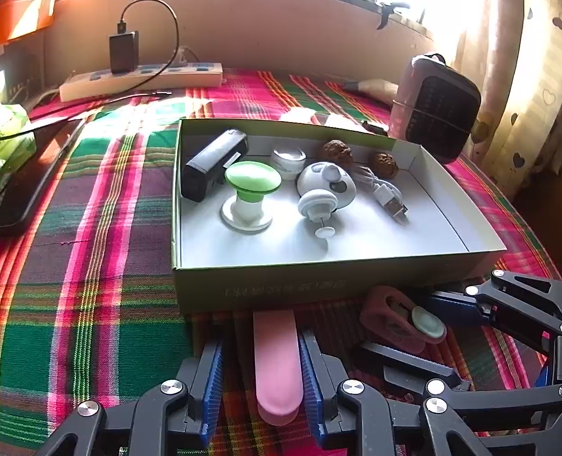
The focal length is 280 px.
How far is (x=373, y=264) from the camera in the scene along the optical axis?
0.417 feet

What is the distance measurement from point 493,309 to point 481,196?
28.2 centimetres

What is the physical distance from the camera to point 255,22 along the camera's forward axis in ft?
1.425

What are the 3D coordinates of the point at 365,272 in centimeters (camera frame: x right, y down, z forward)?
(4.2, 2.1, 13.1)

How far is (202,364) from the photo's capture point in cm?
8.3

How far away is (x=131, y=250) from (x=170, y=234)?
0.026m

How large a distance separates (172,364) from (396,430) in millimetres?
94

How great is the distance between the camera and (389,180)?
25.8 centimetres

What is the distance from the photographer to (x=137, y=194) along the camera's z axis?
0.580ft

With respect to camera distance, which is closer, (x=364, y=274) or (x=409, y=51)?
(x=364, y=274)

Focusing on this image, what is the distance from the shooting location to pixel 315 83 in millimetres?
496

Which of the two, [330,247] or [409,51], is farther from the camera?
[409,51]

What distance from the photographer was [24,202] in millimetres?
140

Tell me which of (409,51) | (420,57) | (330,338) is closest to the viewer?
(330,338)

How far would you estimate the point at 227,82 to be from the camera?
0.394 m

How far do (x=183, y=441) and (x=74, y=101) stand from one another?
441 millimetres

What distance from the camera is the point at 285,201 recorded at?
0.645ft

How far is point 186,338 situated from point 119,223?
88mm

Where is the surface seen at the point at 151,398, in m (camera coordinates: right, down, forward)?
(-0.037, 0.048, 0.063)

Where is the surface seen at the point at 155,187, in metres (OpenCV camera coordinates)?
(-0.089, -0.031, 0.184)

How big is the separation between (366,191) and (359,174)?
0.055 ft

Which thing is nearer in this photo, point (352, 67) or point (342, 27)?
point (342, 27)

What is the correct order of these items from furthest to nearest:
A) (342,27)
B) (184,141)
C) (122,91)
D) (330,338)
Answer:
(342,27) → (122,91) → (184,141) → (330,338)
